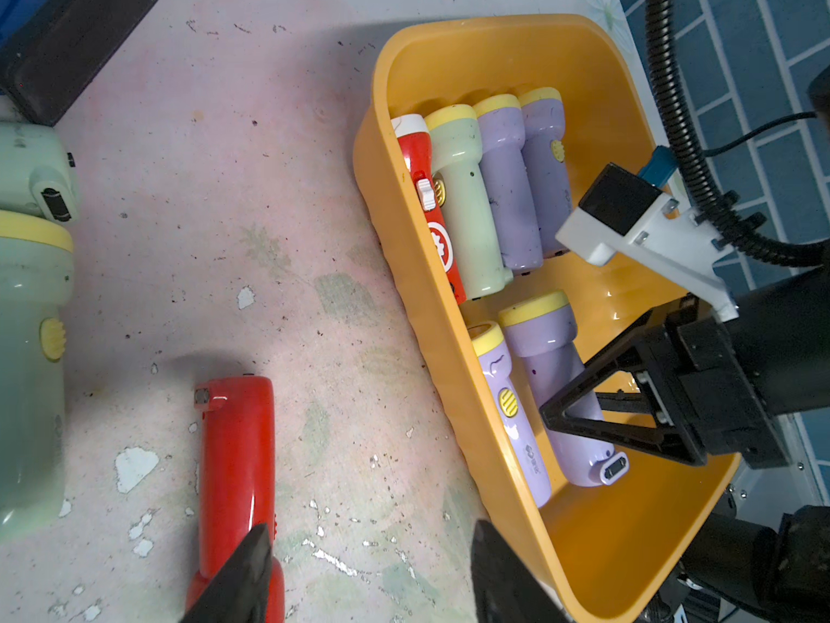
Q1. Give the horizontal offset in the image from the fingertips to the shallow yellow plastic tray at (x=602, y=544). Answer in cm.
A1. Right by 16.8 cm.

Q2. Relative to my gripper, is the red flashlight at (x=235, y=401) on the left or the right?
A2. Left.

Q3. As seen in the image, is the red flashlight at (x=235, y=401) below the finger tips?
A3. No.

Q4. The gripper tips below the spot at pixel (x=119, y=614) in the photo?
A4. No.

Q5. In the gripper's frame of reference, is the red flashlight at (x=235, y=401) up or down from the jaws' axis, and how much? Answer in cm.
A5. Down by 2.7 cm.

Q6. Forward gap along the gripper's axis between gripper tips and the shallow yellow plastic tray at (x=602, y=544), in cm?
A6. 10.4 cm.

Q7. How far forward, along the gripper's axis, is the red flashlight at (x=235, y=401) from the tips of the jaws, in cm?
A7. 8.0 cm.

